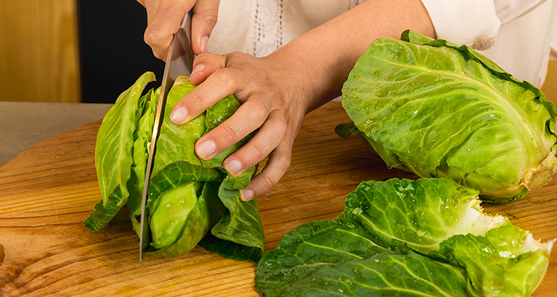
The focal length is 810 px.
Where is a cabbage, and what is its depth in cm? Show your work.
Location: (173, 178)
Edge pixels: (112, 107), (253, 261)
Span in pixels = sqrt((253 - 112)^2 + (261 - 107)^2) = 209 px
Actual span: about 16.2 cm
Distance from the camera = focal length * actual span / span in pixels = 810 * 16.2 / 209 = 62.8 cm
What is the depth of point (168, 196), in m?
0.617
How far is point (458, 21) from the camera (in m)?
0.801
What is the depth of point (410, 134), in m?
0.690
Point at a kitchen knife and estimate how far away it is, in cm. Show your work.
Location: (170, 72)
Edge pixels: (139, 259), (190, 10)
Span in pixels = sqrt((190 - 139)^2 + (259 - 10)^2) = 254 px
Actual span: about 22.1 cm
Distance from the camera = focal length * actual span / span in pixels = 810 * 22.1 / 254 = 70.5 cm
